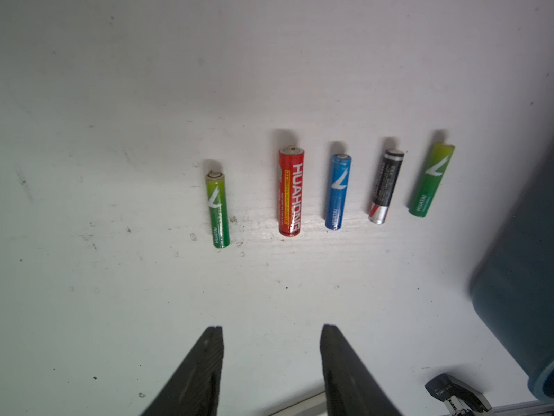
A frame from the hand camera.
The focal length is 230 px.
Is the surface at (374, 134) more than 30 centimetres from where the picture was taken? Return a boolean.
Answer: False
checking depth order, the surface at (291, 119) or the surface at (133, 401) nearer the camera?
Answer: The surface at (291, 119)
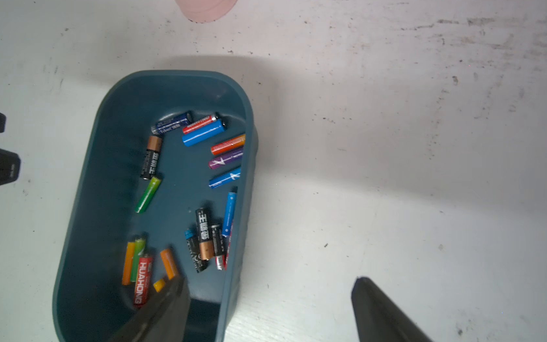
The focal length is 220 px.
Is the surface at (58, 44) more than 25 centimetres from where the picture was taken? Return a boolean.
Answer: True
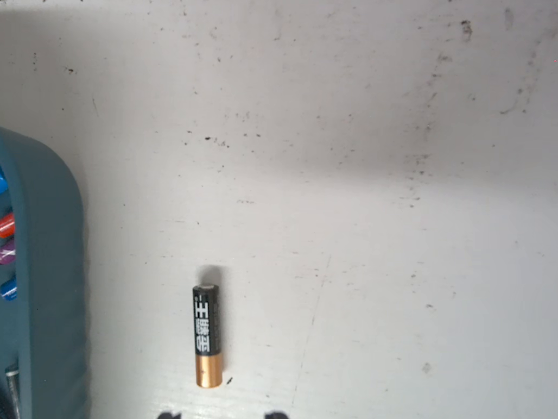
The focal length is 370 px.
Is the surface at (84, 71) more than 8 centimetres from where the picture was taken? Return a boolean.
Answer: True
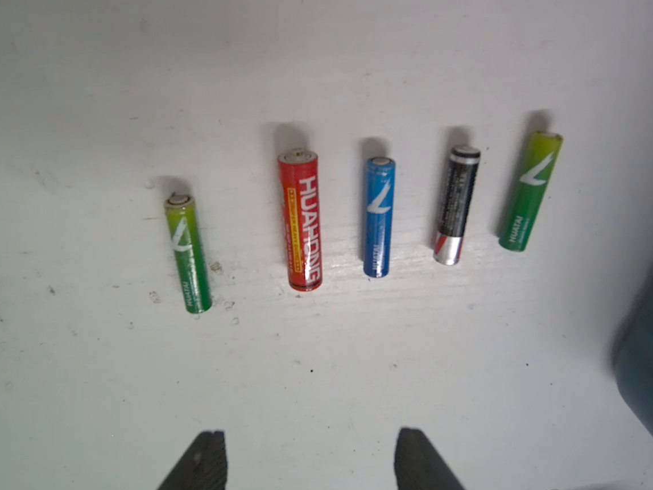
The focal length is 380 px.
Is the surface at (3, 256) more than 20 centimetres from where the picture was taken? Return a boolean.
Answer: False
